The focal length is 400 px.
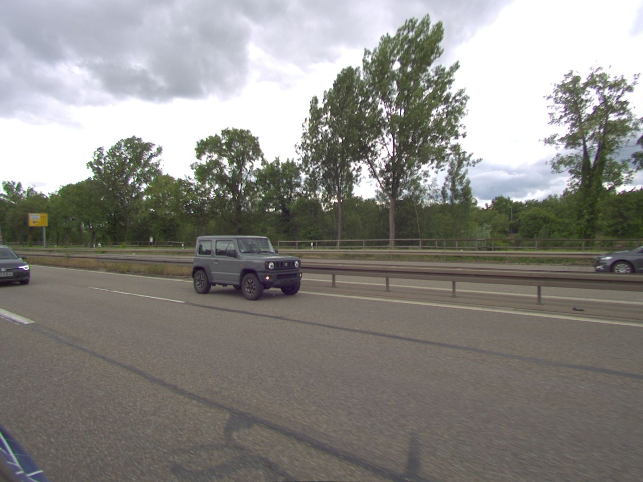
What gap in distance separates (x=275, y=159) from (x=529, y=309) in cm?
3804

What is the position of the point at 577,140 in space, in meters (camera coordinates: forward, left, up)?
(28.82, -18.37, 7.00)

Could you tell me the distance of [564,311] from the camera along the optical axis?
26.3 ft

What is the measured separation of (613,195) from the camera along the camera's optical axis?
29.3m

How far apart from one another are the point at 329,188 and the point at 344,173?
676cm

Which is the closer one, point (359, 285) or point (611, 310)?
point (611, 310)

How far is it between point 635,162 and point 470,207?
12437 millimetres

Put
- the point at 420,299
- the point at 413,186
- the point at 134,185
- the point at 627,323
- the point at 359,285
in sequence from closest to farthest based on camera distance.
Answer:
1. the point at 627,323
2. the point at 420,299
3. the point at 359,285
4. the point at 413,186
5. the point at 134,185

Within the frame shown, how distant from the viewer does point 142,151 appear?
6641 cm

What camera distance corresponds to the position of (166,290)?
12.0 meters

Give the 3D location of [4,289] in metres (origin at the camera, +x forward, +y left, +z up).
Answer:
(12.43, 9.87, -1.47)

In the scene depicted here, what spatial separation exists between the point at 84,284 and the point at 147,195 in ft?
171

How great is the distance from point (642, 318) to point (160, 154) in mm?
75346

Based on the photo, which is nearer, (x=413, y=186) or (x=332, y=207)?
(x=413, y=186)

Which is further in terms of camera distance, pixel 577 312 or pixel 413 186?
pixel 413 186

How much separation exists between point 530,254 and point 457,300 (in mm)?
16431

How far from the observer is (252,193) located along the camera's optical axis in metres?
48.9

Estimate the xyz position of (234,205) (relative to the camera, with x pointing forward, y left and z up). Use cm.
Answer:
(5061, 1101, 442)

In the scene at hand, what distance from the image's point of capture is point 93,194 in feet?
227

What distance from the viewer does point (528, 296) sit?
9.91 m

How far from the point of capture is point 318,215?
5013 cm

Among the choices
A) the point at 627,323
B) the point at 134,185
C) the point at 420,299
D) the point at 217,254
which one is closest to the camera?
the point at 627,323

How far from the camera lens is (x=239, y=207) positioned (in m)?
51.6
